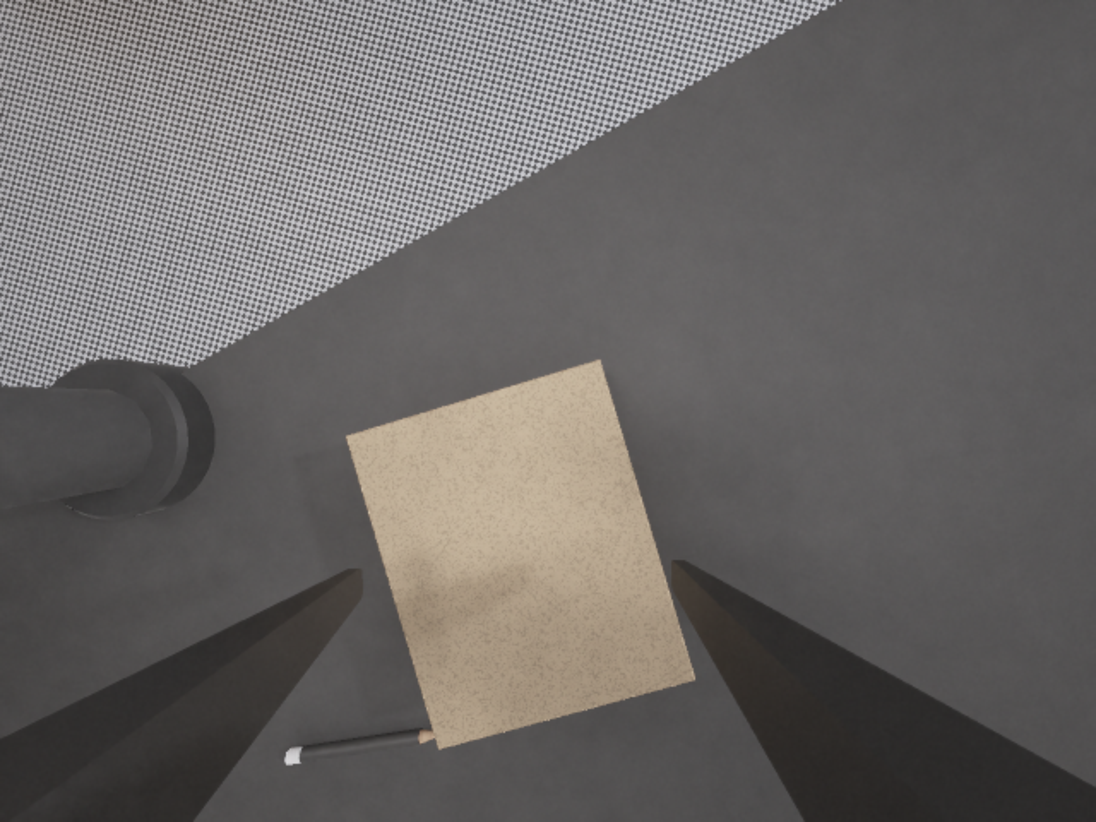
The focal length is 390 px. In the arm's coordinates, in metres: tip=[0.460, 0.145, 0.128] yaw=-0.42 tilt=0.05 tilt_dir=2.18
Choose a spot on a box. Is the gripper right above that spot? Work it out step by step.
Box: at (519, 555)
Spot straight below the gripper: (528, 534)
Offset right in the picture ~ -0.005 m
Offset up in the picture ~ -0.010 m
Picture right, in the arm's axes = (cos(yaw), sin(yaw)) = (cos(-0.42), sin(-0.42)) = (0.913, -0.408)
Picture up, in the arm's axes = (-sin(yaw), cos(yaw)) = (0.408, 0.913)
Move = offset right * picture right + offset up * picture up = -0.005 * (0.913, -0.408) + (-0.010) * (0.408, 0.913) = (-0.009, -0.007) m
Goal = tip + move = (0.460, 0.145) + (-0.009, -0.007) = (0.451, 0.138) m
Length of the move = sqrt((-0.009)**2 + (-0.007)**2) = 0.011 m
Lined up (within 0.02 m)? 0.011 < 0.02, so yes
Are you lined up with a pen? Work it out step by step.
Pen: at (358, 745)
Spot straight below the gripper: (528, 534)
Offset right in the picture ~ -0.105 m
Offset up in the picture ~ -0.131 m
Picture right, in the arm's axes = (cos(yaw), sin(yaw)) = (cos(-0.42), sin(-0.42)) = (0.913, -0.408)
Picture up, in the arm's axes = (-sin(yaw), cos(yaw)) = (0.408, 0.913)
Move = offset right * picture right + offset up * picture up = -0.105 * (0.913, -0.408) + (-0.131) * (0.408, 0.913) = (-0.149, -0.077) m
Goal = tip + move = (0.460, 0.145) + (-0.149, -0.077) = (0.311, 0.068) m
Length of the move = sqrt((-0.149)**2 + (-0.077)**2) = 0.168 m
Lined up (within 0.02 m)? 0.168 >= 0.02, so no
